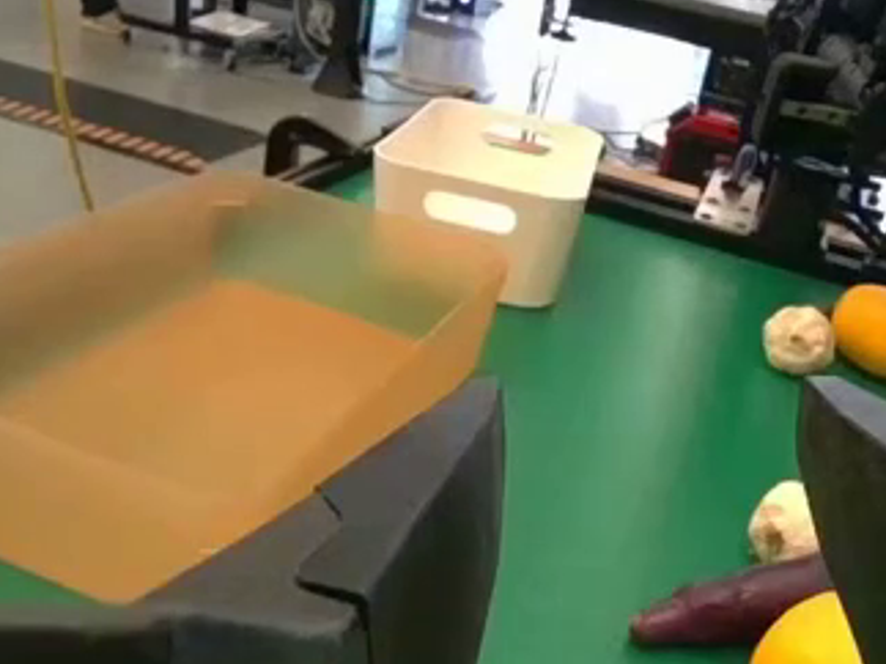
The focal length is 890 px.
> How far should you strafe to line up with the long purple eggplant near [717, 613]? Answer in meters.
0.045 m right
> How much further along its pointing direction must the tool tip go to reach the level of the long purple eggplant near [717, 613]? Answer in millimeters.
173 mm
